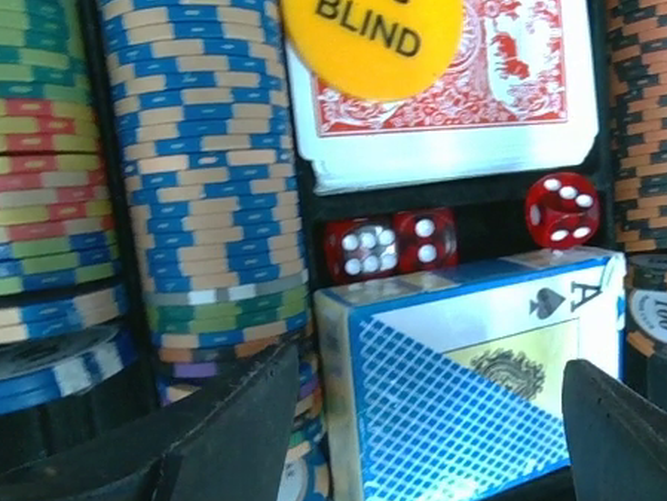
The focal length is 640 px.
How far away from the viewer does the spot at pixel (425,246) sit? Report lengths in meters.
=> Approximately 0.182m.
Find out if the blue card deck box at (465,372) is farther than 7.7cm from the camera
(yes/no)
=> Yes.
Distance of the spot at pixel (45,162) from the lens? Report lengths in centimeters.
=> Approximately 13.9cm.
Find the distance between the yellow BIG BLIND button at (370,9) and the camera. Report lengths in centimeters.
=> Approximately 16.7cm.
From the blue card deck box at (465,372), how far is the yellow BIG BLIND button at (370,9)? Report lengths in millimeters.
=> Approximately 97mm.
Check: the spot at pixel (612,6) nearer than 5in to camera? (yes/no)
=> No.
